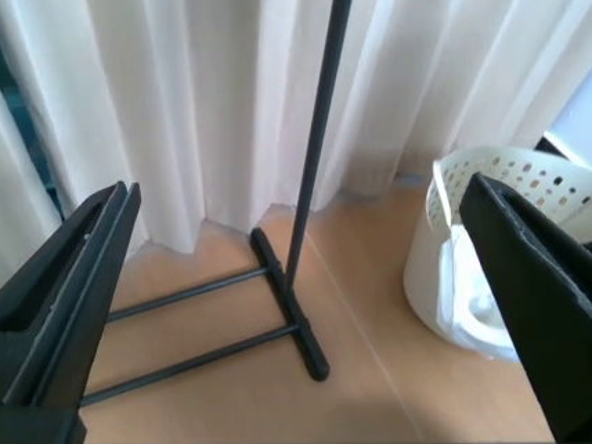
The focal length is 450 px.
How far is point [371, 115] from me, looking through this camera? Answer: 42.9 in
In the actual world, point [401, 56] is how far from point [527, 436]? Answer: 32.7 in
Estimate the camera's range to point [527, 436]. Answer: 38.0 in
Which one is less deep in the scene, point [538, 130] or point [574, 58]? Answer: point [574, 58]
